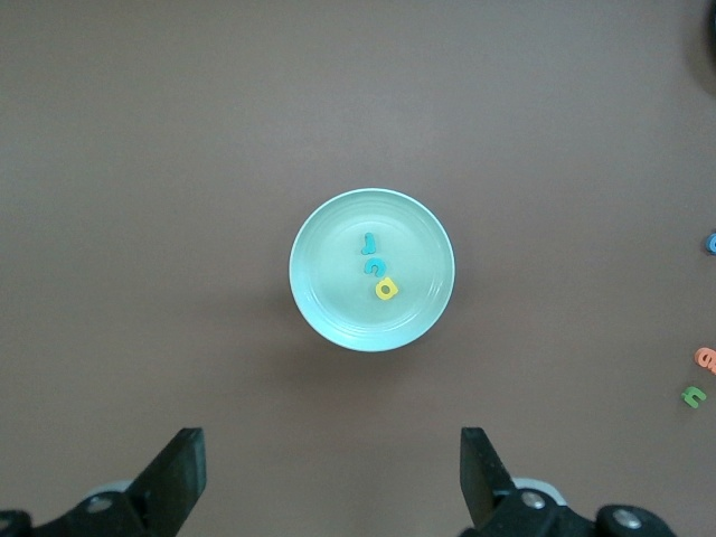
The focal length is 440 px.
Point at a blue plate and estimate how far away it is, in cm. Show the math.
Pixel: (378, 232)
Endpoints: (313, 328), (430, 212)
Apparent size = √((430 − 313)² + (328 − 212)²) = 165 px
Real size ≈ 19.7 cm
Distance = focal length × real size / apparent size = 440 × 19.7 / 165 = 52.5 cm
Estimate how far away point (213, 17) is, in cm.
49.0
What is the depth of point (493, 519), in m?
0.10
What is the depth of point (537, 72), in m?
0.51
